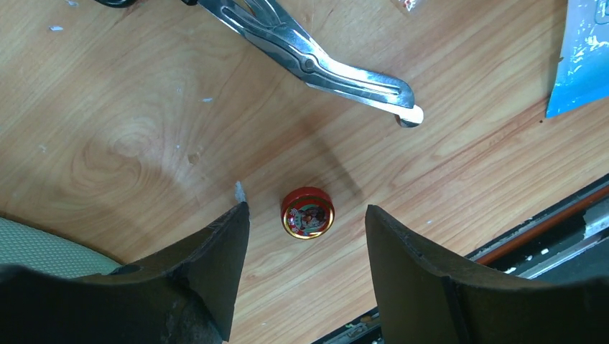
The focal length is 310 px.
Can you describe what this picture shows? A wood-grain surface is seen from above with a small round red object between two black gripper fingers, a silver metal tool above it, part of a blue packet at the upper right, and a pale green item at the lower left.
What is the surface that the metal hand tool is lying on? The metal tool is lying on a light brown surface with a wood grain.
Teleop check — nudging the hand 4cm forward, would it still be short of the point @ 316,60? No.
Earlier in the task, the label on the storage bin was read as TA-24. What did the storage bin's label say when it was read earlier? TA-24
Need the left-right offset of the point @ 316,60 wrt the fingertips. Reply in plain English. 0.4cm to the right or so.
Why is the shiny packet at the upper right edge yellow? The packet at the upper right edge is actually blue, not yellow.
